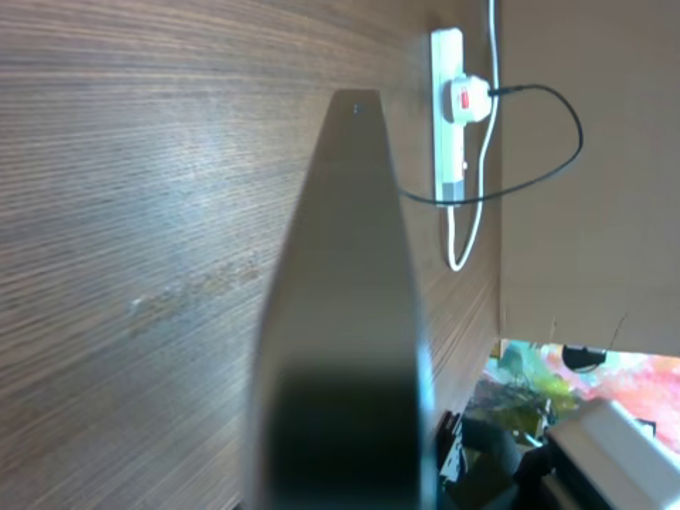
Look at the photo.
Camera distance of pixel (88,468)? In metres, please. Roughly 0.193 m.
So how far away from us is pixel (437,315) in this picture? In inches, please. Roughly 23.0 in.
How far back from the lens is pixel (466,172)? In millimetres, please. Roughly 662 mm.
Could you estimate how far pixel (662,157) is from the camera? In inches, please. Roughly 28.9 in.
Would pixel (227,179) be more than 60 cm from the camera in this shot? No.
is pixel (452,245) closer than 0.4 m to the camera No.
